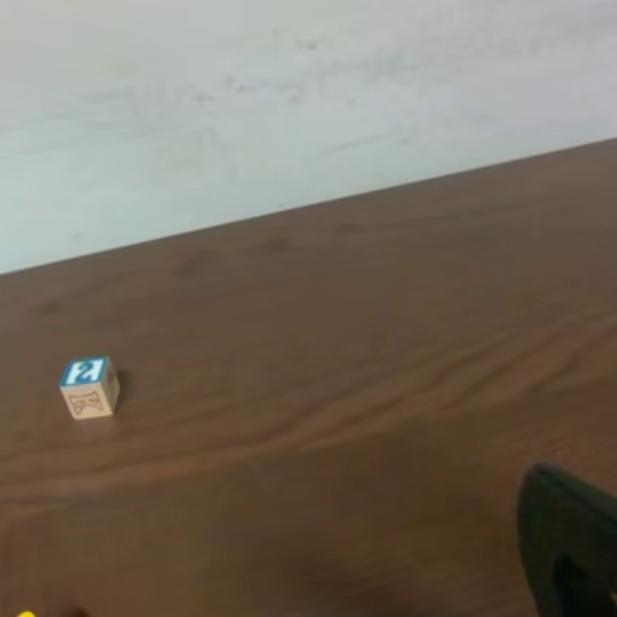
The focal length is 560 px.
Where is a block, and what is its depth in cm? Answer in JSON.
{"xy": [89, 383], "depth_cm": 36.8}
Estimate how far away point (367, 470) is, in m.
0.307
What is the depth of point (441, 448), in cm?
31.1
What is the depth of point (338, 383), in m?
0.371
